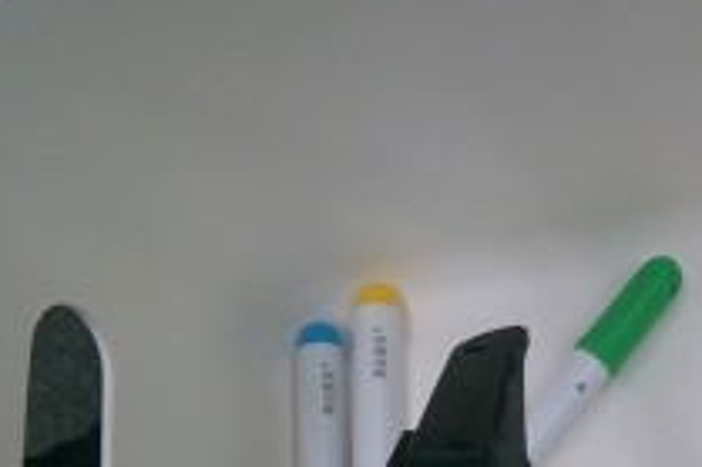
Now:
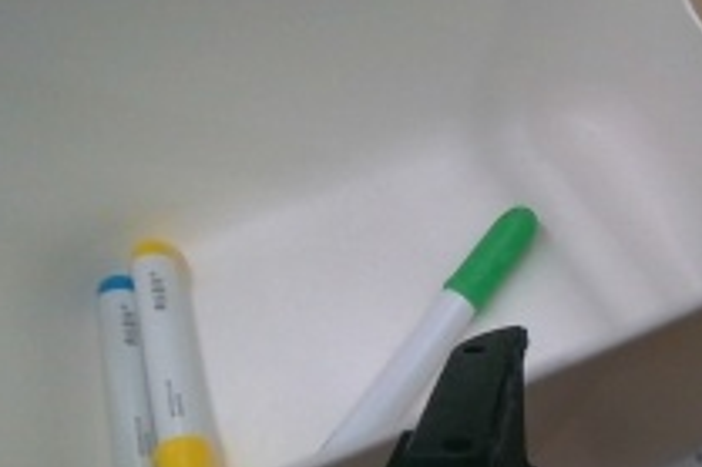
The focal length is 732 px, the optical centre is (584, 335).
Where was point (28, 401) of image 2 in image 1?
out of view
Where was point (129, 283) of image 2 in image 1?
[336, 337]
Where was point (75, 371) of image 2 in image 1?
[271, 429]
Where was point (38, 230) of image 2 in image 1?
[257, 269]
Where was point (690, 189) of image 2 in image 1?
out of view
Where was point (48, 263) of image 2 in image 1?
[259, 303]
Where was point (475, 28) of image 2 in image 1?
out of view
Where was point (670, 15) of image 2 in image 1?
out of view
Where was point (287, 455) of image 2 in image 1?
out of view
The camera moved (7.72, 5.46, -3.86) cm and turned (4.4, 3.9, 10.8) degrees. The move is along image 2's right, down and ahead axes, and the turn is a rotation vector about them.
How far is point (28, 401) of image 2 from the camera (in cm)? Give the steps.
In image 1: out of view, so can't triangulate
Estimated depth: about 23.6 cm
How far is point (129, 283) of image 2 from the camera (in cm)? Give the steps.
In image 1: (336, 337)
Lens distortion: small
Corrected for the turn = (336, 337) rotated by (-4.4, -3.9, -10.8) degrees = (288, 447)
Shift in y = 447 - 283 = 164 px
Pixels from centre = 447 - 335 = 112 px
Depth = (focal length * move down - pixels from centre * move ahead) / shift = (732 * 5.46 - 112 * (-3.86)) / 164 = (3996.72 - (-432.32)) / 164 = 4429.04 / 164 = 27.0 cm
